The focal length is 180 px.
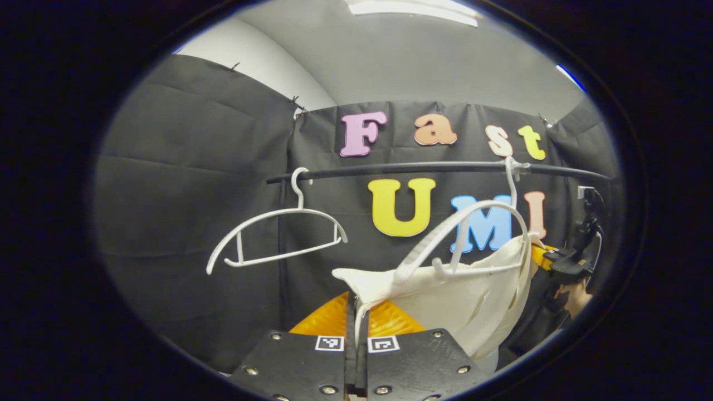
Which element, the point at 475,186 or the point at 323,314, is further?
the point at 475,186

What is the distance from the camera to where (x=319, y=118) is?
106.3 cm

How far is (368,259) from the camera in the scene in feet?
2.50

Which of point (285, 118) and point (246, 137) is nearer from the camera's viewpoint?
point (246, 137)

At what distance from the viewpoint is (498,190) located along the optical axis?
0.65 meters

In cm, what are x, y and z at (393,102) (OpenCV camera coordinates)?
(23.5, -72.5, 94.3)

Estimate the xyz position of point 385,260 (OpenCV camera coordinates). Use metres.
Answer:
(0.129, 0.283, 0.739)

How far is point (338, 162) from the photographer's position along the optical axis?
0.96m

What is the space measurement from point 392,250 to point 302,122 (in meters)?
1.08

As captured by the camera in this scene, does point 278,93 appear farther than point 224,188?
Yes

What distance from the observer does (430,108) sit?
0.87m

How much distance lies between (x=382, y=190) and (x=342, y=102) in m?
2.22

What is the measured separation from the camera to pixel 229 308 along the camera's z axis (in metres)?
0.52

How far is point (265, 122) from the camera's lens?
0.89 m

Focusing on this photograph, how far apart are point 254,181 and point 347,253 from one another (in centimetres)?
62.1

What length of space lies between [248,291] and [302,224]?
1.666 feet

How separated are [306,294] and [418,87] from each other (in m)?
2.66

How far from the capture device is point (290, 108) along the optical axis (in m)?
1.10

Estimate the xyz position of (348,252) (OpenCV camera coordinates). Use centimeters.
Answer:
(-3.5, 25.8, 79.8)

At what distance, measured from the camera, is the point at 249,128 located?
2.555 feet

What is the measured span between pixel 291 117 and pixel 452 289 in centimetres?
138.3

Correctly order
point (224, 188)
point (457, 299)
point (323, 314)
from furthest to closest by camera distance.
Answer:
point (224, 188)
point (457, 299)
point (323, 314)

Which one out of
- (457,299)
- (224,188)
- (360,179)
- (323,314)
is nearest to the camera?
(323,314)
